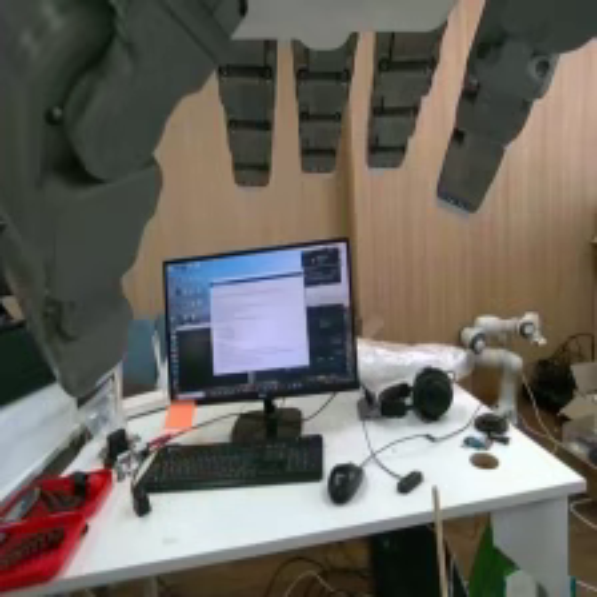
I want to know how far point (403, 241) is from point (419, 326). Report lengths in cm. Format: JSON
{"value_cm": 49}

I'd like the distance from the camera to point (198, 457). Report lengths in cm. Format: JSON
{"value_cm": 94}

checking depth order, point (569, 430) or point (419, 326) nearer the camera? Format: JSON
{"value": "point (569, 430)"}

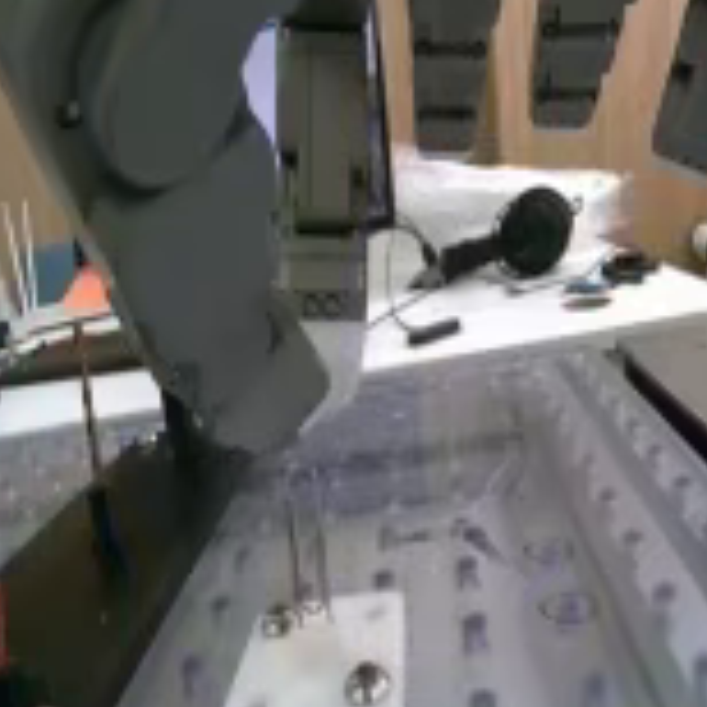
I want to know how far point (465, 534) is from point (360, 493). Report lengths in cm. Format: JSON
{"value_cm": 5}

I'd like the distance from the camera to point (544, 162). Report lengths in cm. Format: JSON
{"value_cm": 242}

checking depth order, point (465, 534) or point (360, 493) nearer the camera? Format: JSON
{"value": "point (465, 534)"}

